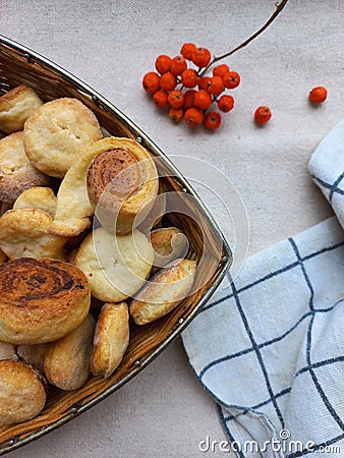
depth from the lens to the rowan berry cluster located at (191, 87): 0.656 meters
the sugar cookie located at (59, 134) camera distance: 0.561 meters
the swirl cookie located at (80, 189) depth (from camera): 0.558 meters
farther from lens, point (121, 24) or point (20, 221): point (121, 24)
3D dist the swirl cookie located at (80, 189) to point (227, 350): 0.179 meters
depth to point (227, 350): 0.655 meters
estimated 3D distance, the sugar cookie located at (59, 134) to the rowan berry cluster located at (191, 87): 0.135 meters
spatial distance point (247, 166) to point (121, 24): 0.145 meters
